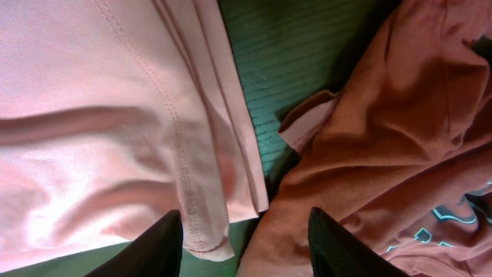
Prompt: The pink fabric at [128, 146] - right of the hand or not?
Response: no

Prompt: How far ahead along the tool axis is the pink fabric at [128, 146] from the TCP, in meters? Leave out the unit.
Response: 0.051

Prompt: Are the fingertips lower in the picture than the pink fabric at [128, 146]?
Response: yes

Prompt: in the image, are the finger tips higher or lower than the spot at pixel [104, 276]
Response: higher

